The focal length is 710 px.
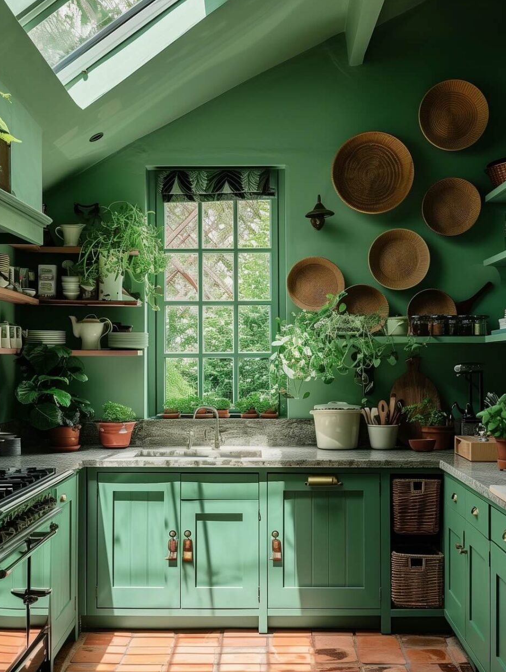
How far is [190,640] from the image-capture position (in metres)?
3.57

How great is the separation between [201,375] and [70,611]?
1.66 metres

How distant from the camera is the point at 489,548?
9.04 feet

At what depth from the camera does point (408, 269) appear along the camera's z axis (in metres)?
4.36

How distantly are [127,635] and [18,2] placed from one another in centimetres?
299

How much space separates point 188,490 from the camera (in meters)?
3.67

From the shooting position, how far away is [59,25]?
10.5ft

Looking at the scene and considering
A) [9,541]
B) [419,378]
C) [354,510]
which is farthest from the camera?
[419,378]

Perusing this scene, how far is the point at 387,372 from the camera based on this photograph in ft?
14.4

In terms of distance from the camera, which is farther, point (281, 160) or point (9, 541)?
point (281, 160)

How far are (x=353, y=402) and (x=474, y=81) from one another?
6.88 ft

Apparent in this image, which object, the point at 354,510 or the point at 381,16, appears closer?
the point at 354,510

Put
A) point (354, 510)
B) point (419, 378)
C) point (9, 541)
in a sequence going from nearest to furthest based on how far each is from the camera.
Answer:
point (9, 541)
point (354, 510)
point (419, 378)

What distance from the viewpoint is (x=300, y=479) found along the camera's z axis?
3.66 meters

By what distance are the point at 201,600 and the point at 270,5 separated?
304 cm

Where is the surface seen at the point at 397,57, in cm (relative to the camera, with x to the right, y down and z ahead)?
(89, -171, 444)

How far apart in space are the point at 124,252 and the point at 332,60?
1753 millimetres

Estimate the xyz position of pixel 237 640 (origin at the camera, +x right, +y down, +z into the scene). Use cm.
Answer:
(-8, 154, 356)

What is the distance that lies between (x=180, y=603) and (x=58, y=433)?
3.83ft

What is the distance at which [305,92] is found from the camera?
448cm

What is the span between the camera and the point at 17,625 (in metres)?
2.55

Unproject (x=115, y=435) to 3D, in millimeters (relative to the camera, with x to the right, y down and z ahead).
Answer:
(-807, 583, 4156)

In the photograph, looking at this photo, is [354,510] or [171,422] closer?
[354,510]
